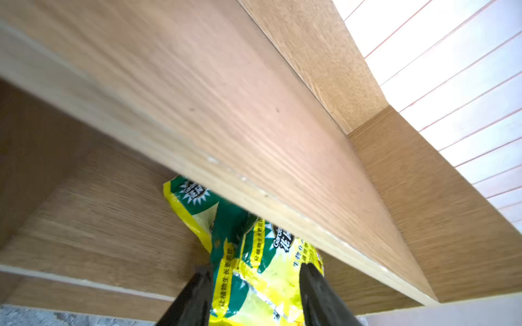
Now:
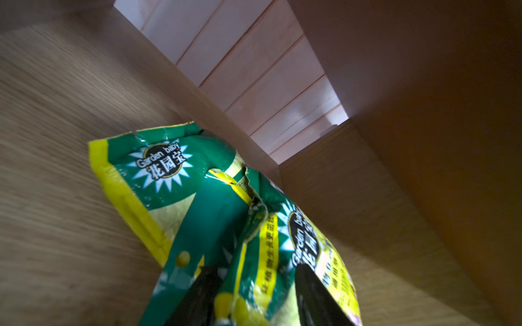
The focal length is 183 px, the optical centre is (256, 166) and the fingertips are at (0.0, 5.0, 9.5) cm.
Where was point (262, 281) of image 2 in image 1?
[255, 254]
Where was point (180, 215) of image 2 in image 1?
[206, 218]
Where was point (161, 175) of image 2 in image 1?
[195, 196]
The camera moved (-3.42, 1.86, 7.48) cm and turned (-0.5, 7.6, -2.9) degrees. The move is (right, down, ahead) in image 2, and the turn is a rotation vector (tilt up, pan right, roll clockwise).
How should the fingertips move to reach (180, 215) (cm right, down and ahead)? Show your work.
Match in image 1: (206, 218)
Lens distortion: small
Corrected for the turn = (206, 218) rotated by (0.5, -7.6, 2.9) degrees = (176, 215)
Parallax in x = 176 − 180 = -4 px, too small to triangulate
Depth by eye ≈ 10.3 cm
Right of the camera ≈ -4.2 cm
Down from the camera ≈ 2.6 cm
From the fingertips = (right, down, depth) − fingertips = (-4.2, 2.6, 10.3) − (0.0, 5.0, 9.5) = (-4.2, -2.4, 0.8) cm
Is that point where the fingertips would close? no
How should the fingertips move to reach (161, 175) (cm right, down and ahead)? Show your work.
Match in image 1: (195, 196)
Lens distortion: small, but non-square pixels can throw off triangulation
Depth by eye ≈ 10.3 cm
Right of the camera = (x − centre x) × depth / focal length = (161 − 256) × 10.3 / 183 = -5.3 cm
Down from the camera = (y − centre y) × depth / focal length = (175 − 166) × 10.3 / 183 = 0.5 cm
From the fingertips = (right, down, depth) − fingertips = (-5.3, 0.5, 10.3) − (0.0, 5.0, 9.5) = (-5.3, -4.5, 0.8) cm
Is that point where the fingertips would close? no
